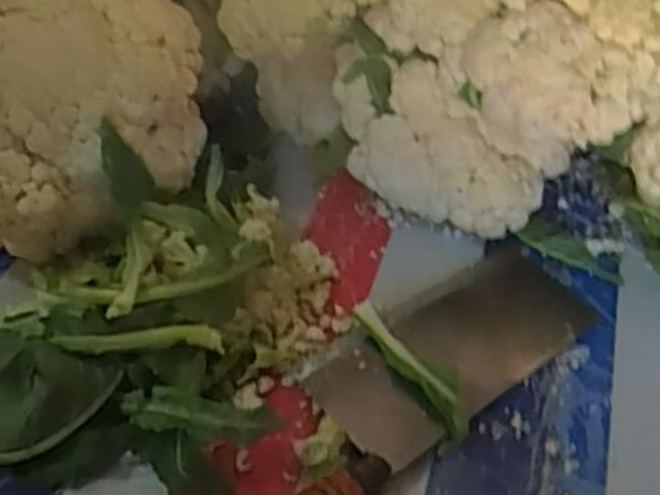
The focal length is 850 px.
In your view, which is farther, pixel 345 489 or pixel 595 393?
pixel 595 393

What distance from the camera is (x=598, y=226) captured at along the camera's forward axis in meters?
0.59

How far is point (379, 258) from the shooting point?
1.882 feet

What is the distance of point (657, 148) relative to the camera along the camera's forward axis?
1.689ft

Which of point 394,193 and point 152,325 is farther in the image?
point 394,193

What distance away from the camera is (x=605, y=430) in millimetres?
472

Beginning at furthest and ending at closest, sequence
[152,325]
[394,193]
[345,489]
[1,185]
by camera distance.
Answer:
[394,193] → [1,185] → [152,325] → [345,489]

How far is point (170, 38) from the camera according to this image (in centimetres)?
54.5

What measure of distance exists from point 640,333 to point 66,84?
38.4 cm

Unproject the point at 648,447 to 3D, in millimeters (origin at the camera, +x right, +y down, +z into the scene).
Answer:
(174, 109, 460)

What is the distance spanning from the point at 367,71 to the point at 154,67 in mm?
134

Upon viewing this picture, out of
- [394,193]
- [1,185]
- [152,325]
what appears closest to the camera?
[152,325]

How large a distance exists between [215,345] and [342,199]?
18.2cm

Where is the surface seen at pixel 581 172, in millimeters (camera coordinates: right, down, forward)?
(194, -58, 636)

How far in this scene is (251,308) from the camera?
0.52 metres

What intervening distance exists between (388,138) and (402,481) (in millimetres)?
222

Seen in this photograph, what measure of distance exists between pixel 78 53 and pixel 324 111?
181 millimetres

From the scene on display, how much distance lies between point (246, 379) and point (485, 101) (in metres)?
0.21

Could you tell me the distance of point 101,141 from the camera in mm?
502

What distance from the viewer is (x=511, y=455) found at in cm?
45.9

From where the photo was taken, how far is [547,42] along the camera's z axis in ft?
1.58

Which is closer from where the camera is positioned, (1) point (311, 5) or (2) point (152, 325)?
(2) point (152, 325)

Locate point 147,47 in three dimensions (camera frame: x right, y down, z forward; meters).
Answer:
(-0.115, -0.126, 0.536)
